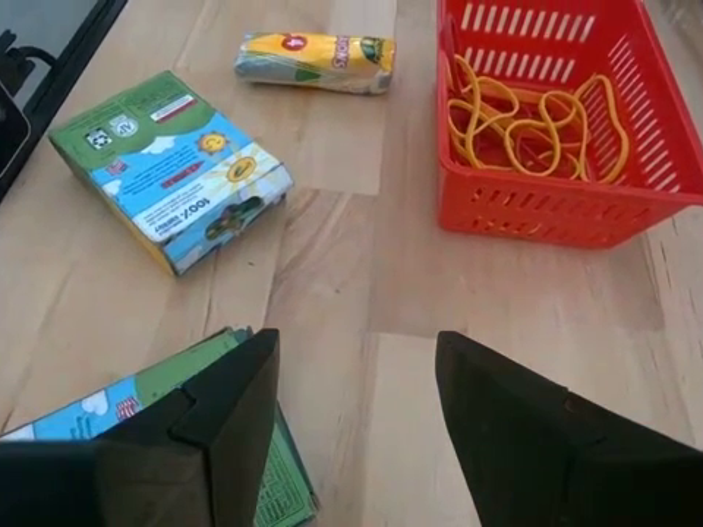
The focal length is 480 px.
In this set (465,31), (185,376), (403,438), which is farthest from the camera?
(465,31)

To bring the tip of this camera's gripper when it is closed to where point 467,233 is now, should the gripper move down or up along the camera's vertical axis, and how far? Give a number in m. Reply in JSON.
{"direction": "up", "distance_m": 0.035}

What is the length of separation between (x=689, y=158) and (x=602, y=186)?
0.165 feet

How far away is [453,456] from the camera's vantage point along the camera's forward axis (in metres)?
0.19

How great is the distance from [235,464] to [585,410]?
5.1cm

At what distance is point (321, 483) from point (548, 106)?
0.25m

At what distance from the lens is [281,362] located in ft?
0.67

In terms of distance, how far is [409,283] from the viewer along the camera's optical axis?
231 mm

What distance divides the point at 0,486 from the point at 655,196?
0.23m

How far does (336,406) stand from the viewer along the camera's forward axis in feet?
0.64

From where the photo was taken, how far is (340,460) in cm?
18.5

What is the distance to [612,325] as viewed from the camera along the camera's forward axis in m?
0.23

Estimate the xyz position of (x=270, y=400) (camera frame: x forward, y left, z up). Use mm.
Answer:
(91, 16, -26)

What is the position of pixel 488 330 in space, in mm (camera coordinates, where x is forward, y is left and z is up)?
(222, -62, -31)

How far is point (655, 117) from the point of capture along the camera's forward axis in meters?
0.24

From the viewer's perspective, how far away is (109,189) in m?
0.21

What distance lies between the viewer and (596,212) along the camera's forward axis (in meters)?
0.21

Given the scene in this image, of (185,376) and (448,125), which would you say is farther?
(448,125)

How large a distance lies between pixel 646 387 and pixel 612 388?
1.6cm

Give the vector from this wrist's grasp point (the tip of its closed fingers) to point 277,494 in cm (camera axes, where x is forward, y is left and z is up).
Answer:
(4.2, 2.7, -5.5)

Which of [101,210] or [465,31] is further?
[465,31]

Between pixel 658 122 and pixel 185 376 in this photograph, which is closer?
pixel 185 376

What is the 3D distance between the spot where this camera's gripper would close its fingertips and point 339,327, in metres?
0.11

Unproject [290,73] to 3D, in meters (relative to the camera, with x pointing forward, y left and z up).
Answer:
(0.284, 0.037, 0.114)

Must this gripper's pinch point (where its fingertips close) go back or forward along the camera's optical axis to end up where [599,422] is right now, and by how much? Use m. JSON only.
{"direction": "back", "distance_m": 0.043}

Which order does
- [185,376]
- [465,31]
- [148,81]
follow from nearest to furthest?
[185,376] < [148,81] < [465,31]

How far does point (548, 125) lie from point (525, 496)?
0.24 m
